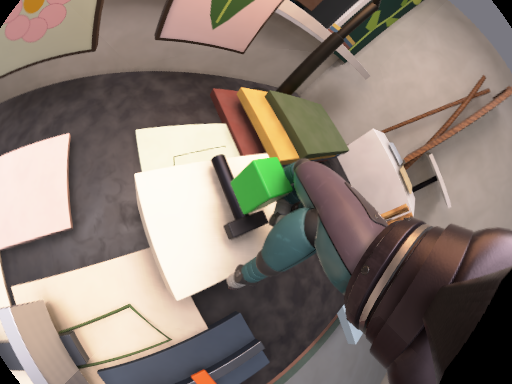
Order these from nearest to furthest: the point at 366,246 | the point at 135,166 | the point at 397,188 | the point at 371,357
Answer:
the point at 366,246 → the point at 135,166 → the point at 397,188 → the point at 371,357

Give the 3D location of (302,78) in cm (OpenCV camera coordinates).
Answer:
(13.4, -32.8, 44.8)

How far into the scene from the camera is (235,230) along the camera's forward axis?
7.15 inches

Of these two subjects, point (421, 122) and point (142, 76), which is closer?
point (142, 76)

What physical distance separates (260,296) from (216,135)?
345mm

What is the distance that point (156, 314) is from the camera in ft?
0.650

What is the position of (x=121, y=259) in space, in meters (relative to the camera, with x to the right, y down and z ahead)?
(-0.196, 0.098, 0.204)

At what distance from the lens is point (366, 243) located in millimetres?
66

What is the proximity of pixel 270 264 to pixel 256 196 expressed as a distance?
5.9 centimetres

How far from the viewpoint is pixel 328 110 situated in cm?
231.6

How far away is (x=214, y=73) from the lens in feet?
5.247

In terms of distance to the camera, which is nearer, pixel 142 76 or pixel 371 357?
pixel 142 76

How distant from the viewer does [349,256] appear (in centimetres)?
6.7

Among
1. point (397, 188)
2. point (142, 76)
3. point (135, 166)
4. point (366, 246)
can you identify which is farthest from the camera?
point (397, 188)

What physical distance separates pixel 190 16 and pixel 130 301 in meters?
0.547

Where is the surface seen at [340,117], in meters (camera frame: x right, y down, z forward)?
(1.170, -1.032, 2.210)

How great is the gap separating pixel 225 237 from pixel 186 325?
0.169 meters

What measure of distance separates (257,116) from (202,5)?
0.302 m

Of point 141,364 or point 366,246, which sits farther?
point 141,364

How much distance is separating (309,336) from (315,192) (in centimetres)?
40.9

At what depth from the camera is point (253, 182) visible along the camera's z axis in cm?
15.1

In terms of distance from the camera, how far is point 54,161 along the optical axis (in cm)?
17.0

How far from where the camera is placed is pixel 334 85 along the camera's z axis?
2122 mm
